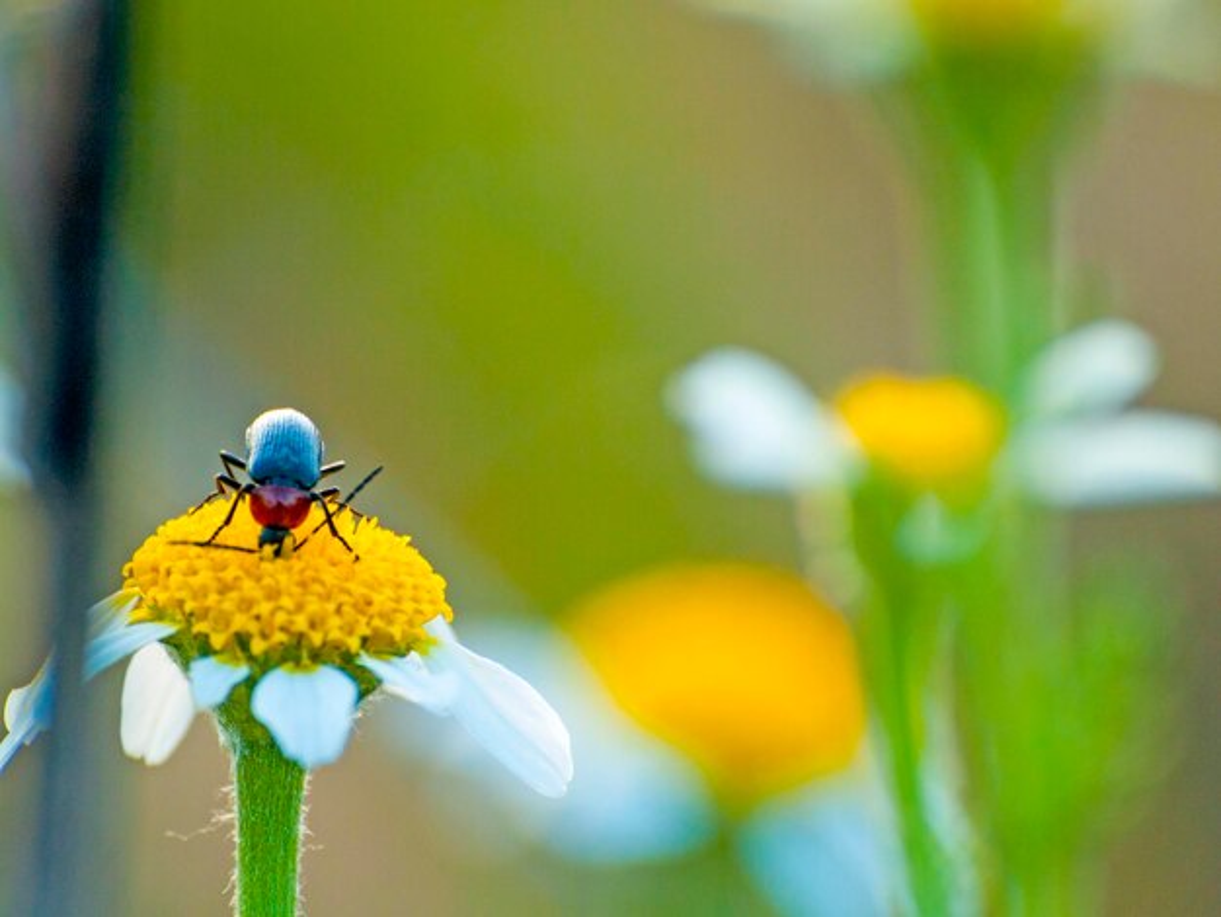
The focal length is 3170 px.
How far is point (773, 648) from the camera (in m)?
0.206
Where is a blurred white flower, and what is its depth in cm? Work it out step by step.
Position in the image: (958, 434)
Edges: (673, 410), (1220, 434)
Size in the image = √((1220 − 673)² + (434 − 410)²) = 548 px
Physical size ≈ 3.1 cm
Depth = focal length × physical size ÷ size in the image = 3170 × 3.1 ÷ 548 = 17.9 cm
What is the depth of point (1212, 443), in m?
0.186
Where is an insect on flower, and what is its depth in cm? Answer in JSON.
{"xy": [281, 482], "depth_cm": 10.1}
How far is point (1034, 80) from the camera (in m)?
0.185
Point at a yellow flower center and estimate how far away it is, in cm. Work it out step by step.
Position in the image: (287, 590)
Edges: (123, 578), (447, 605)
Size in the image = √((447 − 123)² + (605 − 578)²) = 325 px
Physical size ≈ 1.0 cm
Depth = focal length × physical size ÷ size in the image = 3170 × 1.0 ÷ 325 = 9.8 cm
